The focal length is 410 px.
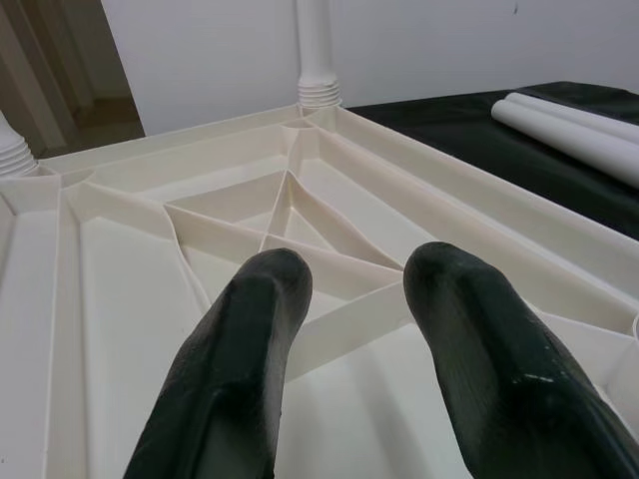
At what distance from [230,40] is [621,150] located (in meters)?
0.406

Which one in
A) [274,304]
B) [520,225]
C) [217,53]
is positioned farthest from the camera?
[217,53]

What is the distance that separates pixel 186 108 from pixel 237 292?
0.471 metres

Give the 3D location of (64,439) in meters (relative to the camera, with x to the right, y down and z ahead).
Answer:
(-0.096, 0.072, 0.148)

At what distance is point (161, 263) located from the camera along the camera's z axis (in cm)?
25.9

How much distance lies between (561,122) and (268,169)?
30.1 cm

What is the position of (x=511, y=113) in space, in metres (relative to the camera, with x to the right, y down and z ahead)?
(0.212, -0.148, 0.465)

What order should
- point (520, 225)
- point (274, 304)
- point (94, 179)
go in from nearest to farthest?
point (274, 304) < point (520, 225) < point (94, 179)

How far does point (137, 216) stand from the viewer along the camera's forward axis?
11.79 inches

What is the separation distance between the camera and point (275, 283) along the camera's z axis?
78mm

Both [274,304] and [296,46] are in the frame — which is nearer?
[274,304]

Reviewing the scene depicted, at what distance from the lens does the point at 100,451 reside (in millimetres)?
149

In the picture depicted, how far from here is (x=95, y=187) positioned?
12.99 inches

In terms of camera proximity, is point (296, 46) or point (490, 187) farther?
point (296, 46)

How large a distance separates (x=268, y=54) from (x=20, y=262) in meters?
0.338

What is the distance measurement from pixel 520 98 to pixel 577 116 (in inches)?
3.41

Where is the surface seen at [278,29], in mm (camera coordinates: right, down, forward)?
(-55, -241, 457)

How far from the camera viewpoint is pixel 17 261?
0.257m

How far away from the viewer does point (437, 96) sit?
555 millimetres

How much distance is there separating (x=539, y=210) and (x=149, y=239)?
26.5cm

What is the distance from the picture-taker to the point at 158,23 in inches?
17.24

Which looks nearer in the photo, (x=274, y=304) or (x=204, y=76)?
(x=274, y=304)

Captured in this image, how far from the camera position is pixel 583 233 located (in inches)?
9.39
